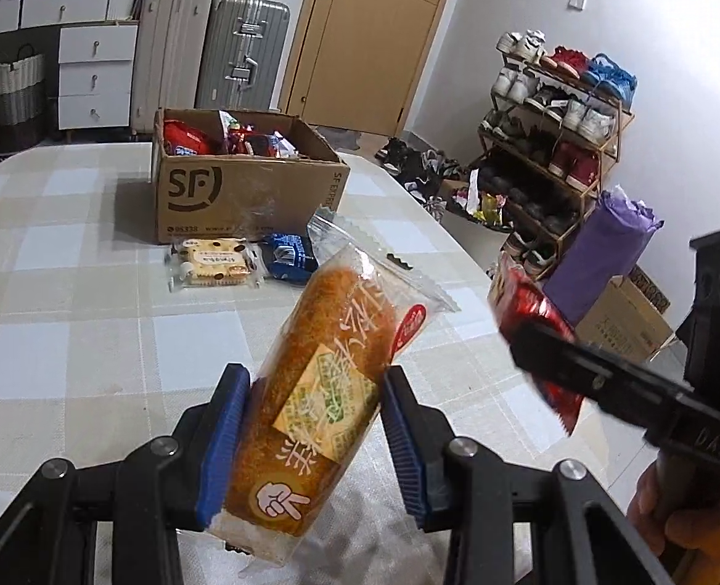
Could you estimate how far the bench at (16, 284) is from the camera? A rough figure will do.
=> I'd estimate 11 inches.
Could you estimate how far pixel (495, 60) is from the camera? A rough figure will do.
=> I'd estimate 97 inches.
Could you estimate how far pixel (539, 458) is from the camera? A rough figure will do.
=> I'd estimate 13 inches.
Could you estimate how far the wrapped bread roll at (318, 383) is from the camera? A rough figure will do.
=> I'd estimate 4 inches.
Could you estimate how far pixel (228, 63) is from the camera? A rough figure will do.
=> I'd estimate 67 inches.
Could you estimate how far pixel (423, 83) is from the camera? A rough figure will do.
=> I'd estimate 127 inches.
